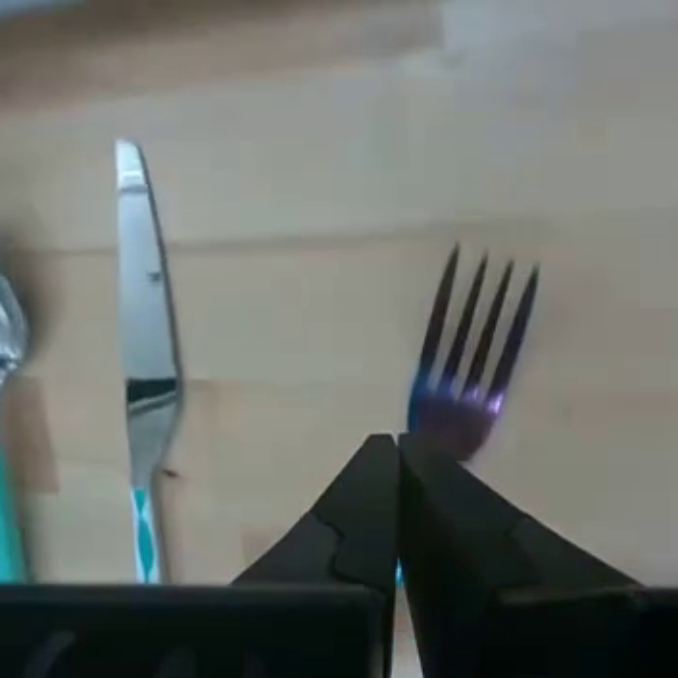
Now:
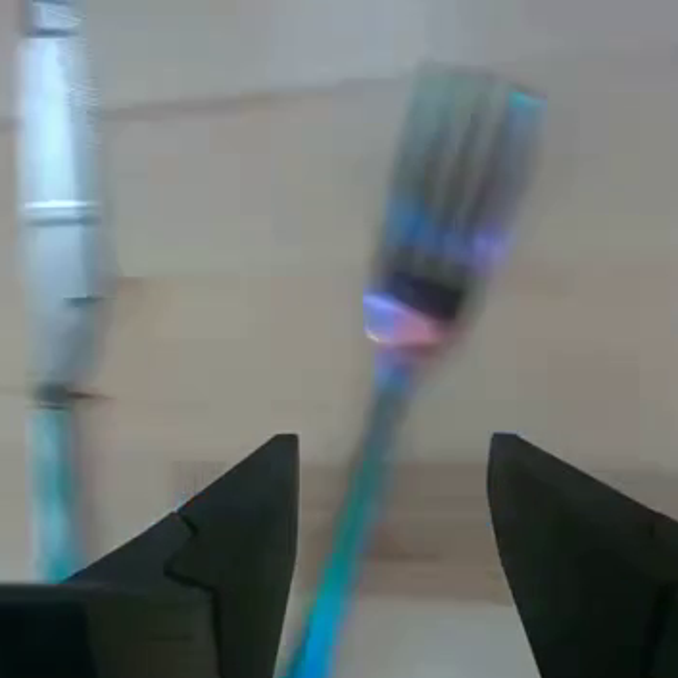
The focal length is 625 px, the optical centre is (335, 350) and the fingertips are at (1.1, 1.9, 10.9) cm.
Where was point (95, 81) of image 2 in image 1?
[169, 228]
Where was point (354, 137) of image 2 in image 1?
[395, 278]
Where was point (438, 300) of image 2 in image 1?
[467, 419]
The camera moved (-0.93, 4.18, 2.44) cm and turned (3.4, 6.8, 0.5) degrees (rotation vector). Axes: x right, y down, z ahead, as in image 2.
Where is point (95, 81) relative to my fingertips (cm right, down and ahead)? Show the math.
Match in image 1: (169, 228)
Lens distortion: small
Corrected for the turn = (169, 228) rotated by (-3.4, -6.8, -0.5) degrees = (88, 264)
Parallax in y = 264 − 81 = 183 px
Pixels from centre = 264 − 350 = -86 px
Depth = (focal length × move down − pixels from centre × move ahead) ÷ parallax = (625 × 4.18 − (-86) × 2.44) ÷ 183 = (2612.5 − (-209.84)) ÷ 183 = 2822.34 ÷ 183 = 15.4 cm
Right of the camera = (x − centre x) × depth ÷ focal length = (95 − 335) × 15.4 ÷ 625 = -5.9 cm
Down from the camera = (y − centre y) × depth ÷ focal length = (81 − 350) × 15.4 ÷ 625 = -6.6 cm
Offset = (right, down, depth) − fingertips = (-5.9, -6.6, 15.4) − (1.1, 1.9, 10.9) = (-7.0, -8.5, 4.5) cm
Between the fingers? no
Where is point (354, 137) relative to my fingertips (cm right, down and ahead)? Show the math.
Match in image 1: (395, 278)
Lens distortion: small
Corrected for the turn = (395, 278) rotated by (-3.4, -6.8, -0.5) degrees = (320, 315)
Parallax in y = 315 − 137 = 178 px
Pixels from centre = 315 − 350 = -35 px
Depth = (focal length × move down − pixels from centre × move ahead) ÷ parallax = (625 × 4.18 − (-35) × 2.44) ÷ 178 = (2612.5 − (-85.4)) ÷ 178 = 2697.9 ÷ 178 = 15.2 cm
Right of the camera = (x − centre x) × depth ÷ focal length = (354 − 335) × 15.2 ÷ 625 = 0.5 cm
Down from the camera = (y − centre y) × depth ÷ focal length = (137 − 350) × 15.2 ÷ 625 = -5.2 cm
Offset = (right, down, depth) − fingertips = (0.5, -5.2, 15.2) − (1.1, 1.9, 10.9) = (-0.6, -7.1, 4.3) cm
Between the fingers? no
